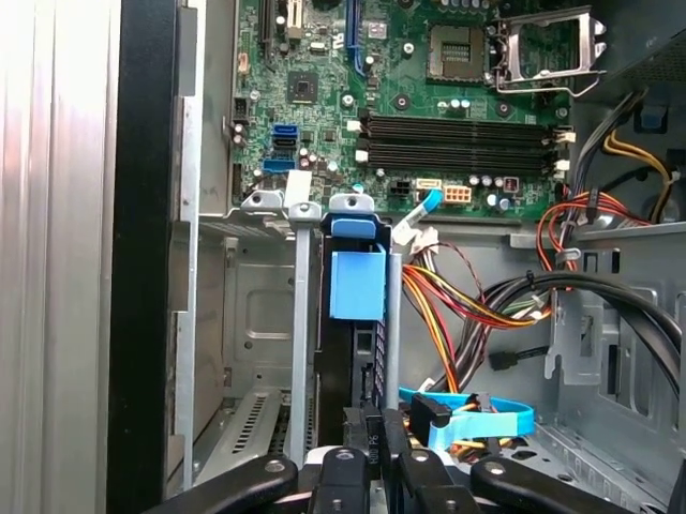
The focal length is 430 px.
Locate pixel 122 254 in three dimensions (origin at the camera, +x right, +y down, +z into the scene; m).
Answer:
(-0.074, -0.003, 0.141)

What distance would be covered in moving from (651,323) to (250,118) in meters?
0.27

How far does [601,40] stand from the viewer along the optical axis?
28.3cm

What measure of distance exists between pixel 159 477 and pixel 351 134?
237 mm

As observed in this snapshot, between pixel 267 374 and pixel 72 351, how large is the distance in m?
0.15

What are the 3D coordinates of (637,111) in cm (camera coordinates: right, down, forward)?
(22.2, -11.4, 31.6)

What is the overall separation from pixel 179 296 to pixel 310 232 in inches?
2.08

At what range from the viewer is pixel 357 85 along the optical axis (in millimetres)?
301

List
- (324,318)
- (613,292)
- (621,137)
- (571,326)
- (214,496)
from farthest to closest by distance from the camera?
(621,137) → (571,326) → (613,292) → (324,318) → (214,496)

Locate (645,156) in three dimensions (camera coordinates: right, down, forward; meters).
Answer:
(0.188, -0.066, 0.260)

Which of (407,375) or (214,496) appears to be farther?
(407,375)

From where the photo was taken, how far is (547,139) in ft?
0.98

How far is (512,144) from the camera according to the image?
0.983 feet

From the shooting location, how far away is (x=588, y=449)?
263mm

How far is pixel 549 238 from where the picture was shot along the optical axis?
0.31 metres

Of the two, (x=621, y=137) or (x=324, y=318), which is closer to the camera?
(x=324, y=318)

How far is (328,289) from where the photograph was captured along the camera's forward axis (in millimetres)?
164

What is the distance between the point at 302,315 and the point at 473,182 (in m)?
0.19

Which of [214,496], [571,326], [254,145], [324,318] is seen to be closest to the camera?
[214,496]

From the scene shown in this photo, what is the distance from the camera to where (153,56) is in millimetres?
142

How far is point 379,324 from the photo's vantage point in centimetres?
16.8

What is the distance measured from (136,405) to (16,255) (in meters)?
0.25

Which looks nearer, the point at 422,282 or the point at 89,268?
the point at 422,282
